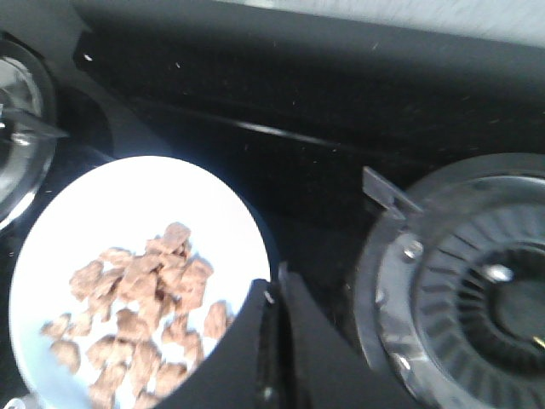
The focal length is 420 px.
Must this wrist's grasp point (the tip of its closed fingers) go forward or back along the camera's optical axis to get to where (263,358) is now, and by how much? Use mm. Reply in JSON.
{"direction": "back", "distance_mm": 42}

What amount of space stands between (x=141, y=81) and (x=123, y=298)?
0.562 feet

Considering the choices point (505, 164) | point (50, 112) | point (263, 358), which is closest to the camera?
point (263, 358)

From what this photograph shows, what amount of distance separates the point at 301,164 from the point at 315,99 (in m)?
0.051

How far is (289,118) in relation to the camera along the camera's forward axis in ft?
1.016

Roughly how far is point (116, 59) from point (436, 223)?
281 millimetres

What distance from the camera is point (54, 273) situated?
0.308 metres

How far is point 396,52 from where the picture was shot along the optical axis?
30.4 cm

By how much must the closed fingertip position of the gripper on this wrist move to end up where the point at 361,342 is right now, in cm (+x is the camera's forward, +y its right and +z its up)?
(13.7, 5.2, -5.7)

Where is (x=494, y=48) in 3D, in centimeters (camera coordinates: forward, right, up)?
(29.0, 15.4, 10.0)

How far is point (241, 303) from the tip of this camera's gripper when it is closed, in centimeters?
16.7

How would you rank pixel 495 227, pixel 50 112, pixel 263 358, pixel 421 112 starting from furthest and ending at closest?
pixel 50 112 > pixel 421 112 > pixel 495 227 > pixel 263 358

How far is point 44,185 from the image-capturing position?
0.338 metres

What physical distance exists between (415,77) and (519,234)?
0.129 m

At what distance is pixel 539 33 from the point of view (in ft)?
0.944

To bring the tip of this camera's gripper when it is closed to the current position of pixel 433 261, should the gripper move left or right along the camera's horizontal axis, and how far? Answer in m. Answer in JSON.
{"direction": "right", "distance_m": 0.088}

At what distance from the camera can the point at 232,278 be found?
0.282 m

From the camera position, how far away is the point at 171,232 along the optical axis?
293mm

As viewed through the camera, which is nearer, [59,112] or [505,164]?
[505,164]

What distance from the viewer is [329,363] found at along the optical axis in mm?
73

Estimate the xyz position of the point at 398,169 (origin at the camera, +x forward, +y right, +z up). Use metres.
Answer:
(0.283, 0.087, 0.017)

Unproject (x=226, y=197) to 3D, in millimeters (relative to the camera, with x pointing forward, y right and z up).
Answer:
(279, -29, -2)

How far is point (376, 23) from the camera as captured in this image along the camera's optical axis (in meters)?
0.313

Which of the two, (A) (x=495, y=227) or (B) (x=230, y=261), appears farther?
(B) (x=230, y=261)

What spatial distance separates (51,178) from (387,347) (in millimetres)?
279

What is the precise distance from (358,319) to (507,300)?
8.1cm

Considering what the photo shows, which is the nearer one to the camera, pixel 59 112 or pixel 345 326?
pixel 345 326
